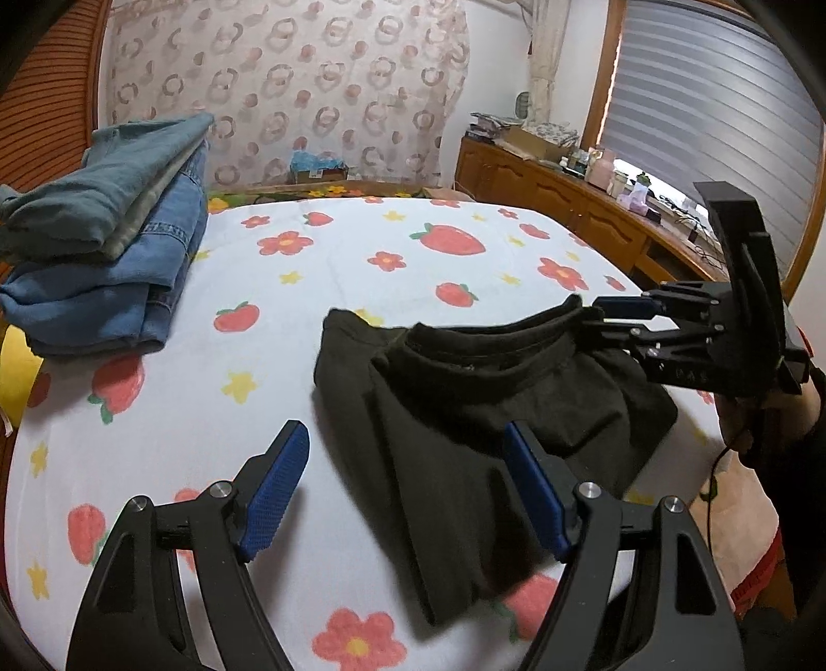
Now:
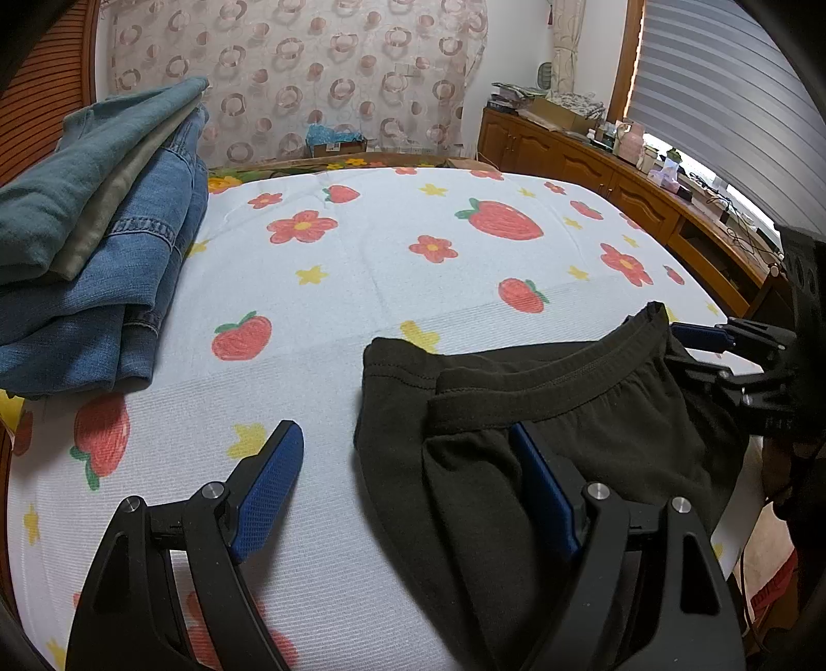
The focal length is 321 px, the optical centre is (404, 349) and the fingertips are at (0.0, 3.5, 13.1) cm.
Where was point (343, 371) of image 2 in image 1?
[311, 339]
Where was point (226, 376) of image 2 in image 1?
[223, 341]
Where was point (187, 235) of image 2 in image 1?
[194, 243]
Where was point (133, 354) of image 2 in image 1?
[153, 323]
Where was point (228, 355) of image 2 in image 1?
[226, 329]
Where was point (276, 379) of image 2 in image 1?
[262, 344]
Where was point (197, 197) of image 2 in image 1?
[202, 215]
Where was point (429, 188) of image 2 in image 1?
[391, 214]
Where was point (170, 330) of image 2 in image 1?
[180, 312]
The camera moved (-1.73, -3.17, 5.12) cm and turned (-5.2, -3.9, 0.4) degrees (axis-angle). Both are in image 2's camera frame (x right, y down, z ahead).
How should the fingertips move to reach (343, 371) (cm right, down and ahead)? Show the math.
Match in image 1: (311, 339)
Lens distortion: small
With the camera's turn undone = (311, 339) rotated by (5.2, 3.9, -0.4) degrees = (334, 311)
Shift in y = 311 - 371 = -60 px
Pixels from centre = 311 - 349 = -38 px
Depth = (focal length * move down - pixels from centre * move ahead) / shift = (321 * (-3.17) - (-38) * 5.12) / (-60) = (-1017.57 - (-194.56)) / (-60) = -823.01 / (-60) = 13.7 cm
Right of the camera = (x - centre x) * depth / focal length = (343 - 404) * 13.7 / 321 = -2.6 cm
Down from the camera = (y - centre y) * depth / focal length = (371 - 349) * 13.7 / 321 = 0.9 cm
Offset = (right, down, depth) - fingertips = (-2.6, 0.9, 13.7) - (0.0, 3.5, 13.1) = (-2.6, -2.6, 0.6) cm
Between the fingers? no
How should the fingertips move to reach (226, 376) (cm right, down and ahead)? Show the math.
Match in image 1: (223, 341)
Lens distortion: noticeable, but triangulation still works here
With the camera's turn undone = (223, 341) rotated by (5.2, 3.9, -0.4) degrees = (250, 314)
Shift in y = 314 - 376 = -62 px
Pixels from centre = 314 - 349 = -35 px
Depth = (focal length * move down - pixels from centre * move ahead) / shift = (321 * (-3.17) - (-35) * 5.12) / (-62) = (-1017.57 - (-179.2)) / (-62) = -838.37 / (-62) = 13.5 cm
Right of the camera ~ -8.4 cm
Down from the camera ~ 1.2 cm
Offset = (right, down, depth) - fingertips = (-8.4, 1.2, 13.5) - (0.0, 3.5, 13.1) = (-8.4, -2.3, 0.4) cm
Between the fingers? no
